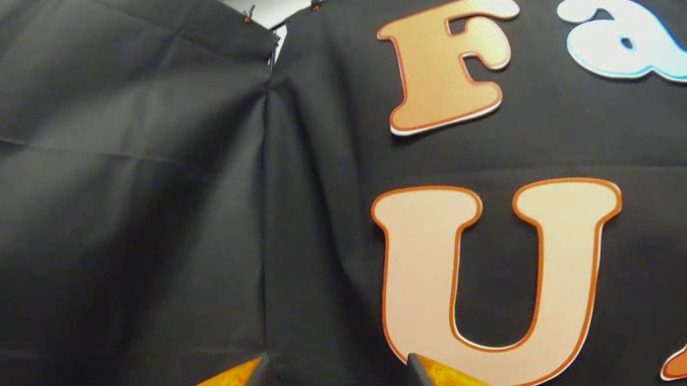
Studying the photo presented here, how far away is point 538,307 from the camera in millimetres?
308

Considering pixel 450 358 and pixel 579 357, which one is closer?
pixel 579 357

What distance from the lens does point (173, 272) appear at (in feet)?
1.72

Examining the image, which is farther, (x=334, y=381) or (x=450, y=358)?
(x=334, y=381)

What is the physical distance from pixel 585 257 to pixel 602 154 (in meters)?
0.15

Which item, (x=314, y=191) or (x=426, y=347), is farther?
(x=314, y=191)

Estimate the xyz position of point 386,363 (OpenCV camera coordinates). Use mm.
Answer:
(73, 315, 440)

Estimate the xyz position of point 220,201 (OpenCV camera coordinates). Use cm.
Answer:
(-26.5, 1.8, 64.3)

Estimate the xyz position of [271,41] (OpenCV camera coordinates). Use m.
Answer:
(-0.241, -0.597, 0.952)

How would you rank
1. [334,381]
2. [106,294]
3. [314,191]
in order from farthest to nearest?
1. [314,191]
2. [334,381]
3. [106,294]

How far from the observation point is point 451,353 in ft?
1.17

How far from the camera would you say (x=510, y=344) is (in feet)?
1.04

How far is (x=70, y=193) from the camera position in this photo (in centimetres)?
37.8

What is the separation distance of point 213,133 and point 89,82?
32.5 cm

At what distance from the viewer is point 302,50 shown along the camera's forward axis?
840 millimetres

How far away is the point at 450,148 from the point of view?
45.1cm

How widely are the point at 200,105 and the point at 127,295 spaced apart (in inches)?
19.42

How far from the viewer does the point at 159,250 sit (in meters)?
0.51

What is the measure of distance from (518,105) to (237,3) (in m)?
1.14

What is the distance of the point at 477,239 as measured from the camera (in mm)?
391

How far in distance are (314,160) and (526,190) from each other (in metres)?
0.47

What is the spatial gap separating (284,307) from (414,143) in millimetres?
450

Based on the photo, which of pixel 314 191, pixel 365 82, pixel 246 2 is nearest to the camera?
pixel 365 82
